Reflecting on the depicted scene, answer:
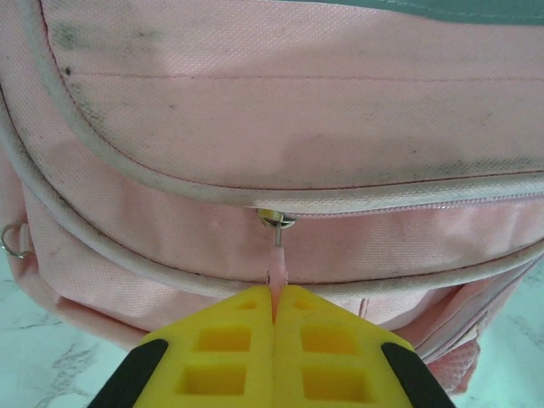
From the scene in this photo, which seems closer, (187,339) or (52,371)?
(187,339)

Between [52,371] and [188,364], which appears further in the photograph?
[52,371]

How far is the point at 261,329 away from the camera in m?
0.068

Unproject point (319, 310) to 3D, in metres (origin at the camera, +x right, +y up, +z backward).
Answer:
(0.011, -0.025, -0.077)

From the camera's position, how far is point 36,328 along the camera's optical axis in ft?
0.543

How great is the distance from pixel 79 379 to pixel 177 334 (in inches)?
5.69

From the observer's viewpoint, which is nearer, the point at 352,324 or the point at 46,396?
the point at 352,324

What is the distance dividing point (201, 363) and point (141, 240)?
6.4 cm

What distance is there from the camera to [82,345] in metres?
0.171

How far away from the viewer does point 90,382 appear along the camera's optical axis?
0.170 metres

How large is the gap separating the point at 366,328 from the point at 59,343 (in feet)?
0.551

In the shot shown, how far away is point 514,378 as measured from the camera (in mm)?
266

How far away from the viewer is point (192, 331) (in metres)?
0.068

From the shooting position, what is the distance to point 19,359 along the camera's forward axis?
0.162 metres

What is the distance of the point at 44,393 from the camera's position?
0.536 feet

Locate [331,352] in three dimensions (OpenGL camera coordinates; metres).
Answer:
(0.013, -0.033, -0.072)
